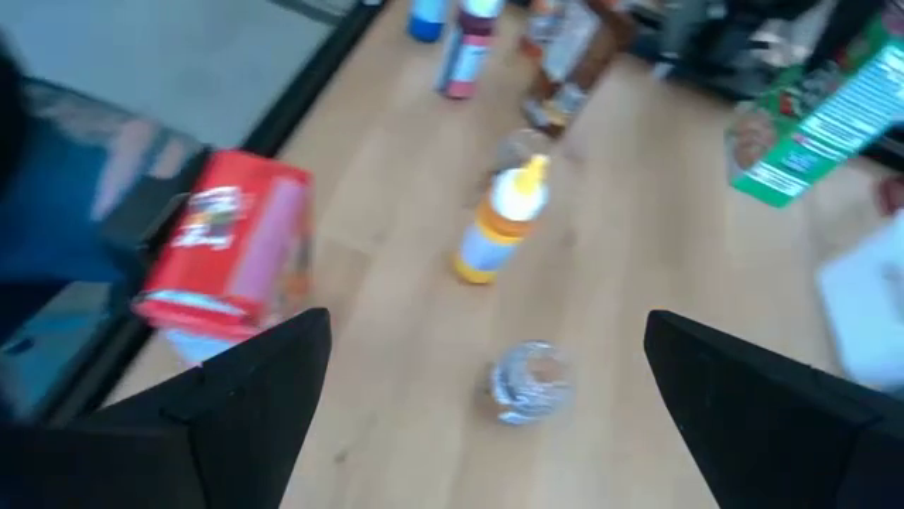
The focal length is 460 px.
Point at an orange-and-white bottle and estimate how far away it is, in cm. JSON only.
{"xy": [513, 204], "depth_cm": 25.5}
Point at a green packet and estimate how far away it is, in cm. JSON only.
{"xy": [829, 108], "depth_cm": 27.5}
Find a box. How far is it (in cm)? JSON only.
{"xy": [228, 283], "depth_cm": 16.0}
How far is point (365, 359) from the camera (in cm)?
28.4
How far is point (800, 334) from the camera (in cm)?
38.2
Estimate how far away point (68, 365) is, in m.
0.243
